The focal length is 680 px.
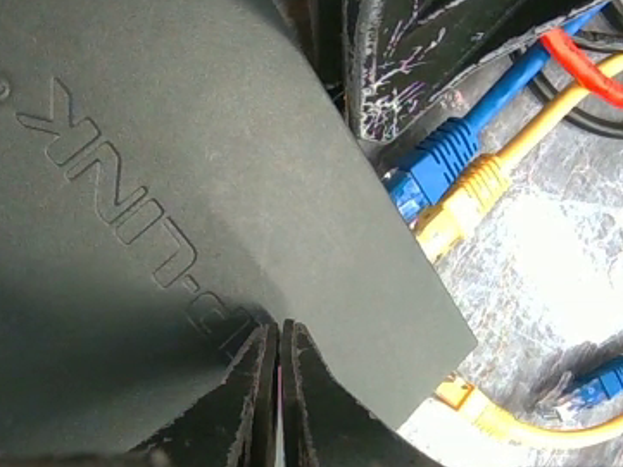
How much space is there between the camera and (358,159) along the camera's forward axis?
0.510 feet

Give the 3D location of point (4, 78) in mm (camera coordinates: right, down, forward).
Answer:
(-54, -27, 117)

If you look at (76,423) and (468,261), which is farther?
(468,261)

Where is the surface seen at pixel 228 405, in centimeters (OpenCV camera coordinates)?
(-1.2, 2.5, 9.7)

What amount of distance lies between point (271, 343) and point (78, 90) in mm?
61

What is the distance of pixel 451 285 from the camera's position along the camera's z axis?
210 millimetres

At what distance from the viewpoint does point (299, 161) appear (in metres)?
0.15

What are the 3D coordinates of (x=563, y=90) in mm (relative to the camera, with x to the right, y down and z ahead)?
(73, -42, 201)

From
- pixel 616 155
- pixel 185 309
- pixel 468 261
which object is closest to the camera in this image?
pixel 185 309

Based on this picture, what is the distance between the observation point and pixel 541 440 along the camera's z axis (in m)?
0.22

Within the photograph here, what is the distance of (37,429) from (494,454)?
0.16 metres

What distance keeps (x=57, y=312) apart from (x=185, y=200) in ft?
0.11

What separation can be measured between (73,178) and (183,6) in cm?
3.9

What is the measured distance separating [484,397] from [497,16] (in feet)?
0.39

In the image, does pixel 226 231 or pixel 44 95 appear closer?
pixel 44 95

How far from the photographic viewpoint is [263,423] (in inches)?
3.62

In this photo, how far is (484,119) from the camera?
0.18 meters

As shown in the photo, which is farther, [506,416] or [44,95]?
[506,416]

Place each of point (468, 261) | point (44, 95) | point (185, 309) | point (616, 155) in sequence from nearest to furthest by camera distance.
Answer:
point (44, 95), point (185, 309), point (468, 261), point (616, 155)

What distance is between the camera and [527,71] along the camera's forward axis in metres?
0.19

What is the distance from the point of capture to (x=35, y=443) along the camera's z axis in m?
0.13

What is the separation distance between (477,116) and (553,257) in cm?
7.1

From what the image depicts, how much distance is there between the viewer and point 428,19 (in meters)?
0.13
